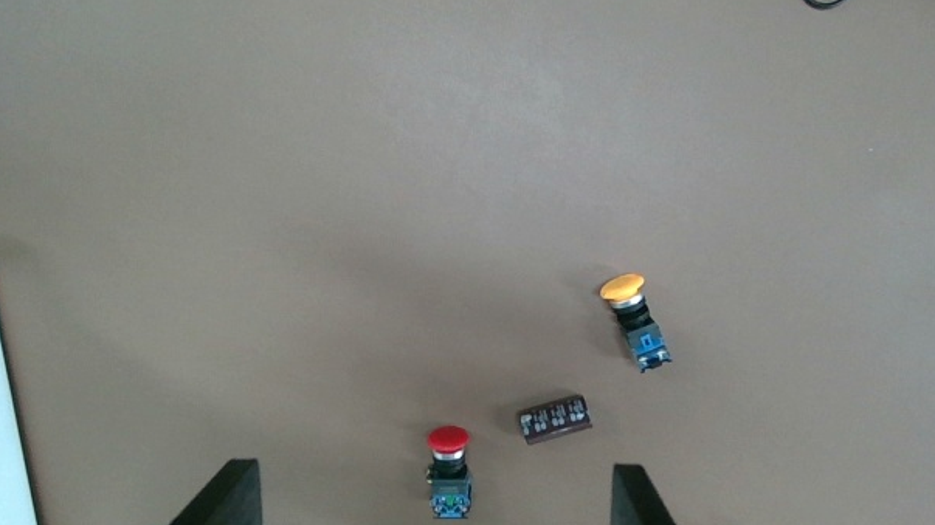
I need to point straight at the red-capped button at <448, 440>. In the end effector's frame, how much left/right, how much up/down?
0.015 metres left / 0.146 metres down
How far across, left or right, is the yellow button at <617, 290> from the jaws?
0.129 metres right
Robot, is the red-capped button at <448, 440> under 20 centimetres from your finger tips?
no
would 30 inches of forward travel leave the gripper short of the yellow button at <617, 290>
no
